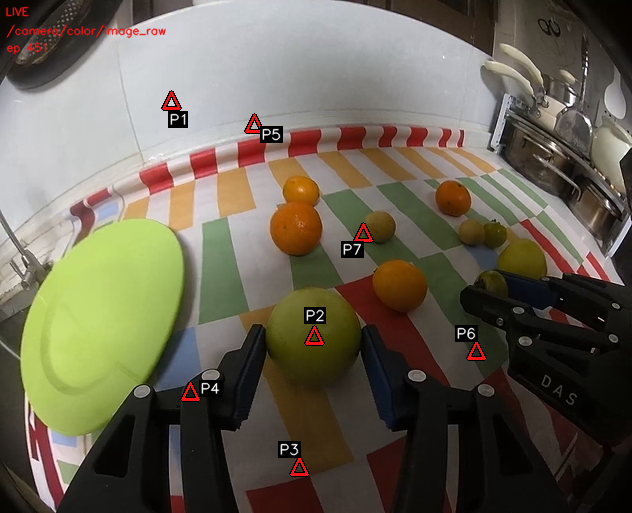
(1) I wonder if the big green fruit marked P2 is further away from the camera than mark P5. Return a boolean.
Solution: false
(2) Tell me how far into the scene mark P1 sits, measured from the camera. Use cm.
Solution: Depth: 20.8 cm.
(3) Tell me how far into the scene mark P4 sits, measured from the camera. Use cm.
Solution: That's 6.4 cm.
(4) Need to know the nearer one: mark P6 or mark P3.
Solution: Mark P3 is the nearer one.
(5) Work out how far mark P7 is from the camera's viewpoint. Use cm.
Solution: Somewhere near 20.9 cm.
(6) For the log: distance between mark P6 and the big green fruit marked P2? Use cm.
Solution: Approximately 12.2 cm.
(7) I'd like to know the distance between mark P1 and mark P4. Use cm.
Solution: Estimated: 31.7 cm.
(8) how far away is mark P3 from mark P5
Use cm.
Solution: Approximately 35.6 cm.
